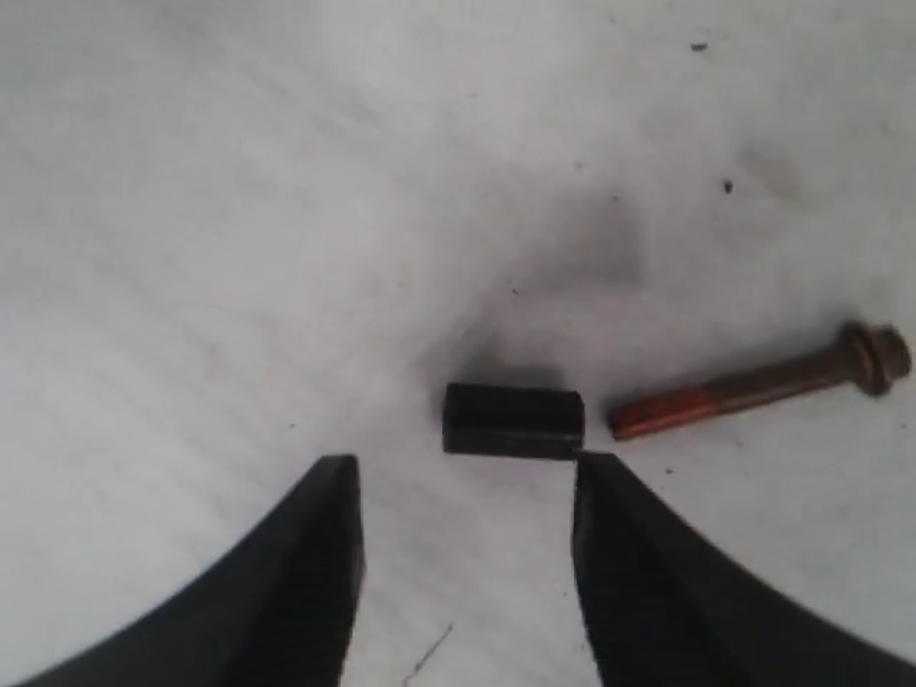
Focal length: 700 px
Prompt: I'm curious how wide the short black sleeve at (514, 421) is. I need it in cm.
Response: 1.7 centimetres

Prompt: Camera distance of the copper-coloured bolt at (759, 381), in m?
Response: 0.186 metres

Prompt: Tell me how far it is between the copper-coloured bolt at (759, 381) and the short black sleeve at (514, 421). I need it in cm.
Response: 6.7 centimetres

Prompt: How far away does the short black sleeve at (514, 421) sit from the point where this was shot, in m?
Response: 0.174 metres

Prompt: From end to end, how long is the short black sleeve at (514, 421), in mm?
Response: 35 millimetres

